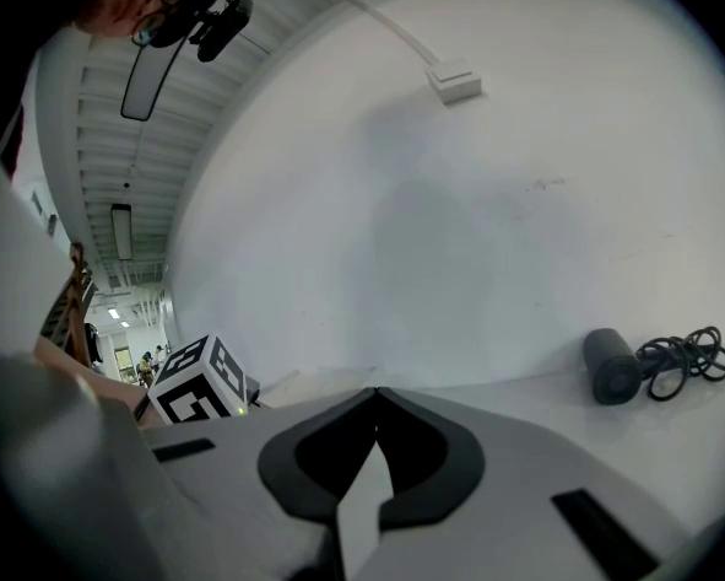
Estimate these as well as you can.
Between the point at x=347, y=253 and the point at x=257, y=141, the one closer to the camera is the point at x=347, y=253.
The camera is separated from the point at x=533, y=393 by 7.7 inches.
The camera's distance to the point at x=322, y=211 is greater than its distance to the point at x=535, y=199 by 8.4 inches.
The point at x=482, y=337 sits 10.7 inches from the camera.
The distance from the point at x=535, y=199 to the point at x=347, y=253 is 14.3 inches.
